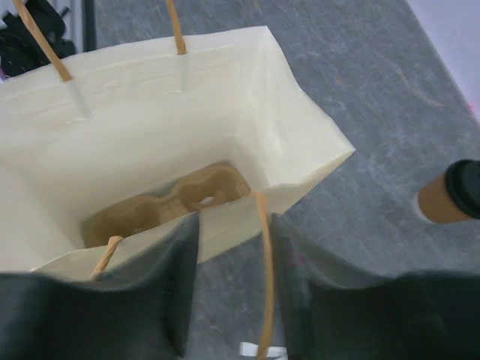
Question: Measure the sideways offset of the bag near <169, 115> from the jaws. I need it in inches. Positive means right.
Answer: -2.3

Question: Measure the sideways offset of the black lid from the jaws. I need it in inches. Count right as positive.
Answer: 12.1

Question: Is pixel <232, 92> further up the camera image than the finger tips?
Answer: yes

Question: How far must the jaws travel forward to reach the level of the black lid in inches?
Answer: 7.0

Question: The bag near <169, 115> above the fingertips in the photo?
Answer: yes

